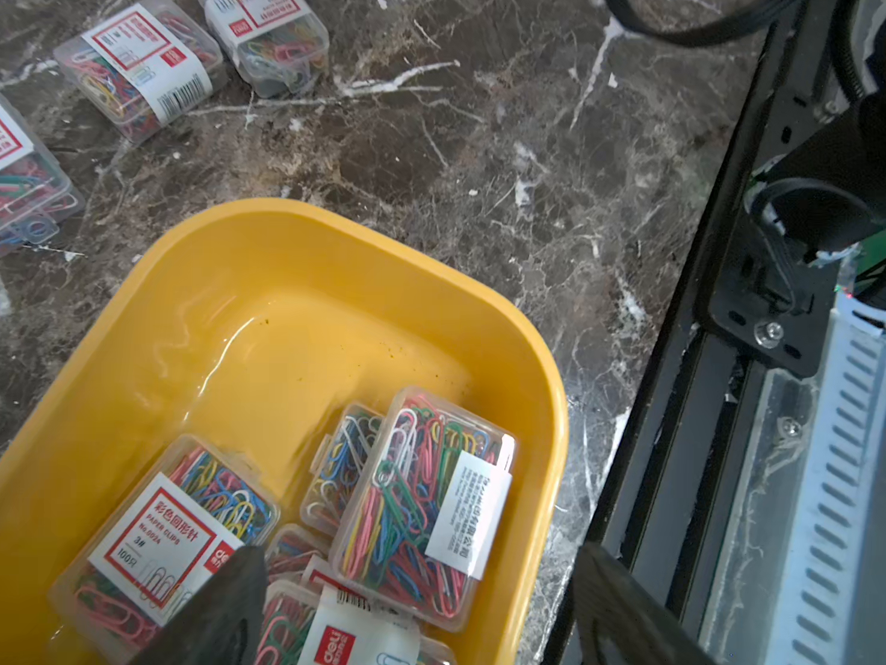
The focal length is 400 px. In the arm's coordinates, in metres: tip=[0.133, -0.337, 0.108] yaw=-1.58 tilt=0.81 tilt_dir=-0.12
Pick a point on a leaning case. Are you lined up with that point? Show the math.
Leaning case: pixel (421, 504)
Where the gripper would land if lowered vertically: (402, 541)
Error right in the image ≈ 0.007 m
Error up in the image ≈ 0.012 m
Image right, in the arm's axes = (cos(yaw), sin(yaw)) = (cos(-1.58), sin(-1.58)) = (-0.009, -1.000)
Image up, in the arm's axes = (-sin(yaw), cos(yaw)) = (1.000, -0.009)
Move = error right × image right + error up × image up = 0.007 × (-0.009, -1.000) + 0.012 × (1.000, -0.009) = (0.012, -0.007) m
New position = tip + move = (0.133, -0.337) + (0.012, -0.007) = (0.145, -0.344) m
Length of the move = √(0.012² + (-0.007)²) = 0.014 m
Lined up (within 0.02 m)? 0.014 < 0.02, so yes
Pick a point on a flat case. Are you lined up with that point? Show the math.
Flat case: pixel (170, 529)
Where the gripper would land if lowered vertically: (402, 541)
Error right in the image ≈ -0.087 m
Error up in the image ≈ 0.003 m
Image right, in the arm's axes = (cos(yaw), sin(yaw)) = (cos(-1.58), sin(-1.58)) = (-0.009, -1.000)
Image up, in the arm's axes = (-sin(yaw), cos(yaw)) = (1.000, -0.009)
Move = error right × image right + error up × image up = -0.087 × (-0.009, -1.000) + 0.003 × (1.000, -0.009) = (0.004, 0.087) m
New position = tip + move = (0.133, -0.337) + (0.004, 0.087) = (0.137, -0.250) m
Length of the move = √(0.004² + 0.087²) = 0.087 m
Lined up (within 0.02 m)? 0.087 ≥ 0.02, so no
